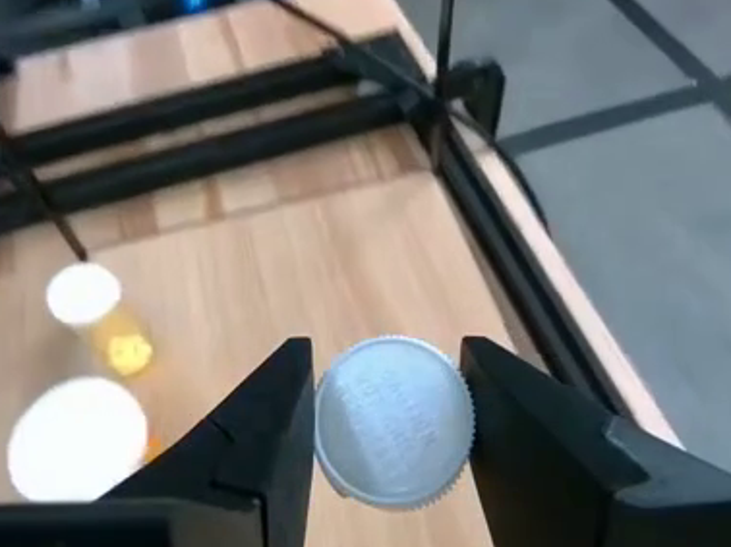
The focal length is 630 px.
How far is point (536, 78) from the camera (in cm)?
171.2
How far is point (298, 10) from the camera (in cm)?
50.9
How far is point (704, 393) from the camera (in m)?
1.15
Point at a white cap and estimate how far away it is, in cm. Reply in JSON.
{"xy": [389, 422], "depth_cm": 9.9}
